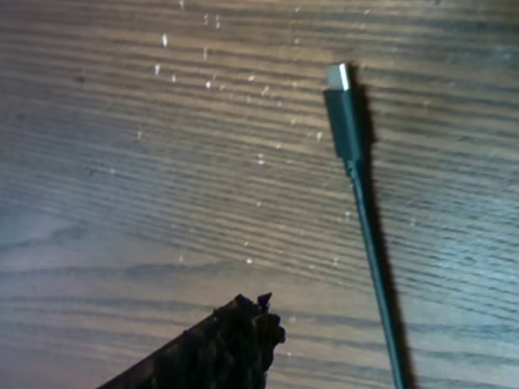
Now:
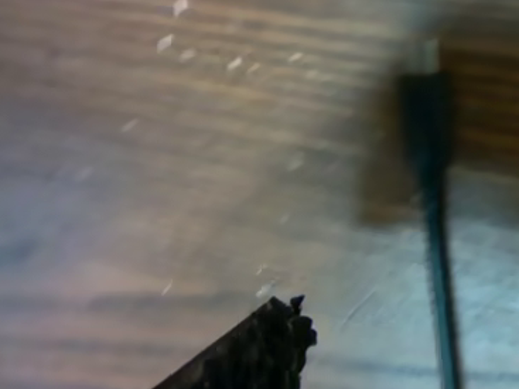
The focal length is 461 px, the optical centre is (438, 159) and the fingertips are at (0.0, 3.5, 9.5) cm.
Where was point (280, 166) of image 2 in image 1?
[251, 161]
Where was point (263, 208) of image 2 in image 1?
[242, 196]
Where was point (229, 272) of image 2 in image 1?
[223, 247]
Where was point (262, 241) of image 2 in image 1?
[243, 222]
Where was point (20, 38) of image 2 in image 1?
[55, 69]
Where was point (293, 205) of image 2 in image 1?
[263, 193]
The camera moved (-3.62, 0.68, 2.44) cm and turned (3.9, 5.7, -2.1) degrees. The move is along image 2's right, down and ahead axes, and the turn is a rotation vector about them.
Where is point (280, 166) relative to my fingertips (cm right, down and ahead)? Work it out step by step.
Same point in image 1: (251, 161)
Lens distortion: small
With the camera's turn undone = (251, 161) rotated by (-3.9, -5.7, 2.1) degrees = (194, 185)
Disparity in x = 194 − 280 = -86 px
Pixels from centre = 194 − 438 = -244 px
Depth = (focal length × move right − pixels from centre × move ahead) / disparity = (461 × (-3.62) − (-244) × 2.44) / (-86) = (-1668.82 − (-595.36)) / (-86) = -1073.46 / (-86) = 12.5 cm
Right of the camera = (x − centre x) × depth / focal length = (280 − 438) × 12.5 / 461 = -4.3 cm
Down from the camera = (y − centre y) × depth / focal length = (166 − 159) × 12.5 / 461 = 0.2 cm
From the fingertips = (right, down, depth) − fingertips = (-4.3, 0.2, 12.5) − (0.0, 3.5, 9.5) = (-4.3, -3.3, 3.0) cm
Is that point where the fingertips would close? no
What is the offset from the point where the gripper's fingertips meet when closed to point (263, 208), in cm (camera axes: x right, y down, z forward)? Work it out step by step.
Same point in image 1: (242, 196)
Lens distortion: small
With the camera's turn undone = (242, 196) rotated by (-3.9, -5.7, 2.1) degrees = (182, 222)
Disparity in x = 182 − 263 = -81 px
Pixels from centre = 182 − 438 = -256 px
Depth = (focal length × move right − pixels from centre × move ahead) / disparity = (461 × (-3.62) − (-256) × 2.44) / (-81) = (-1668.82 − (-624.64)) / (-81) = -1044.18 / (-81) = 12.9 cm
Right of the camera = (x − centre x) × depth / focal length = (263 − 438) × 12.9 / 461 = -4.9 cm
Down from the camera = (y − centre y) × depth / focal length = (208 − 159) × 12.9 / 461 = 1.4 cm
From the fingertips = (right, down, depth) − fingertips = (-4.9, 1.4, 12.9) − (0.0, 3.5, 9.5) = (-4.9, -2.1, 3.4) cm
Is that point where the fingertips would close? no
